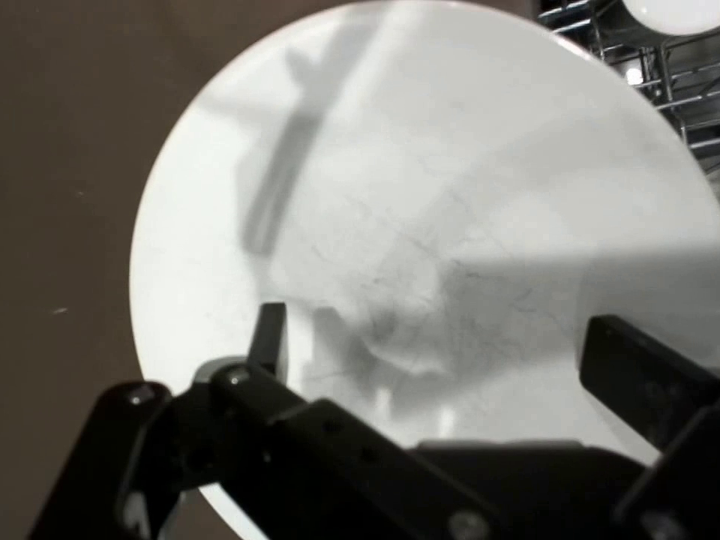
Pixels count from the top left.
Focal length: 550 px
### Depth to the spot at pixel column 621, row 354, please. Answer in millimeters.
Maybe 144 millimeters.

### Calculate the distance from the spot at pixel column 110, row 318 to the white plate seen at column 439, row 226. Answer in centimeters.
Best guess: 17 centimeters.

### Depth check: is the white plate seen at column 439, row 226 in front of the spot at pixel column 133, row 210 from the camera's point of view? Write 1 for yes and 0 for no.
1

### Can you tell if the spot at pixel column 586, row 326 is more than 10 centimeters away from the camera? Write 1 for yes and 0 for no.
1

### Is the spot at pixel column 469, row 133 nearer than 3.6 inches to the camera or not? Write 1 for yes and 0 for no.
0

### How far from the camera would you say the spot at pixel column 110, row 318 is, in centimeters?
25 centimeters.

